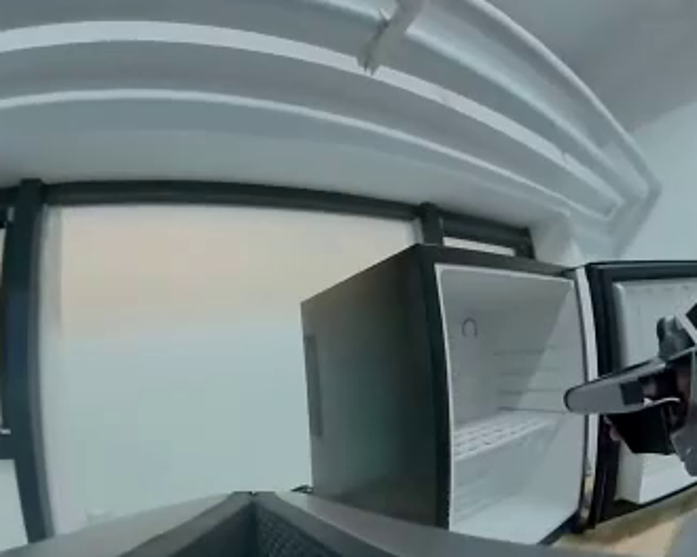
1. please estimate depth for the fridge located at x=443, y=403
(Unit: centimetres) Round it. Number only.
34
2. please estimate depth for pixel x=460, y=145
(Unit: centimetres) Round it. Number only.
150
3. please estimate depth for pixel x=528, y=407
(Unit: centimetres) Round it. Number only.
62
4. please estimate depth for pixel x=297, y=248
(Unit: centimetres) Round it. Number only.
126
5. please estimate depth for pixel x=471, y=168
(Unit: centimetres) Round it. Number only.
150
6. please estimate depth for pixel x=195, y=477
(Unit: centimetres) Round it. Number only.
82
